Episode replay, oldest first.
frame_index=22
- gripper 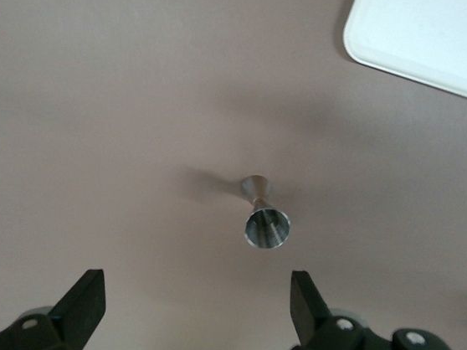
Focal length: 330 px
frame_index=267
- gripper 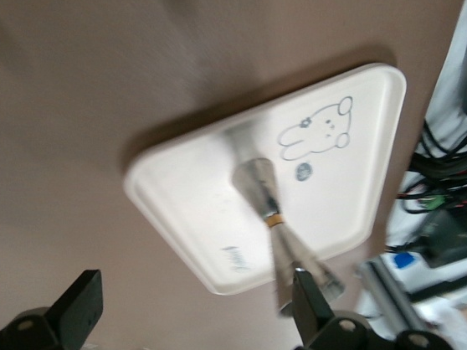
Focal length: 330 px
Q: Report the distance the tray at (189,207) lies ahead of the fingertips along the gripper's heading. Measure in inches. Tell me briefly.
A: About 5 inches.
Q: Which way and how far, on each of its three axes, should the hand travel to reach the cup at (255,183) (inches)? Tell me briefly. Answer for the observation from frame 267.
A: 2 inches right, 2 inches up and 4 inches forward to get there.
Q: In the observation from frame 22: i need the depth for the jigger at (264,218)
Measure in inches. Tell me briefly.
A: 15 inches, roughly.
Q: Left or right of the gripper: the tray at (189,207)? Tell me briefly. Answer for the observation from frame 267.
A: It's left for the tray at (189,207).
